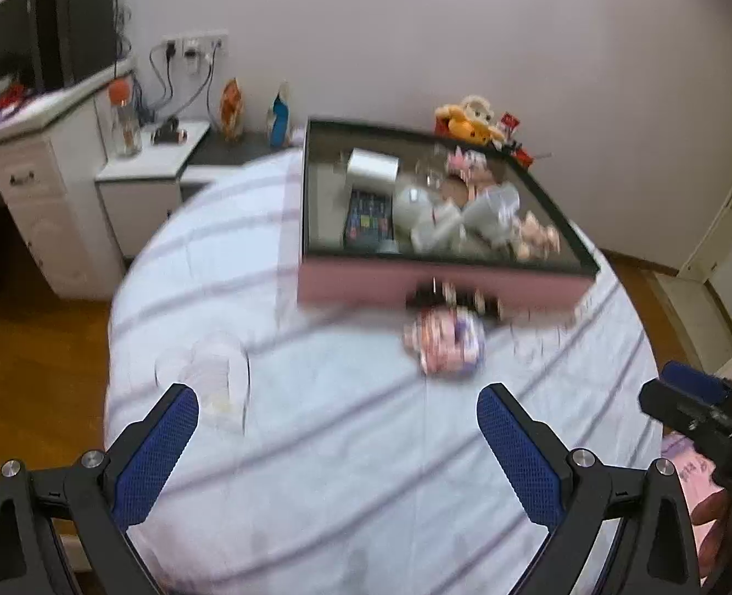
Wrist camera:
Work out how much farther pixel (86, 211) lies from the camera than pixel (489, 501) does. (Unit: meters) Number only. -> 0.554
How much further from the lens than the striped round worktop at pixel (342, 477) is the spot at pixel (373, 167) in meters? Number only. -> 0.148
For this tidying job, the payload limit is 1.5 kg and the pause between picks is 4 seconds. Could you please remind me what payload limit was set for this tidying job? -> 1.5 kg
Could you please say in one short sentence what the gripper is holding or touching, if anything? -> The gripper isn't holding anything; its jaws are open and empty.
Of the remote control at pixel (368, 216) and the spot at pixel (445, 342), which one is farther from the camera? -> remote control
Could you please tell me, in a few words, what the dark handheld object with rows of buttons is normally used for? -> Controlling a device remotely
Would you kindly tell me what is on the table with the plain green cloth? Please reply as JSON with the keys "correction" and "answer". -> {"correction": "The table's cloth is white with darker stripes, not plain green.", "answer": "An open box of assorted items and a small patterned object in front of it."}
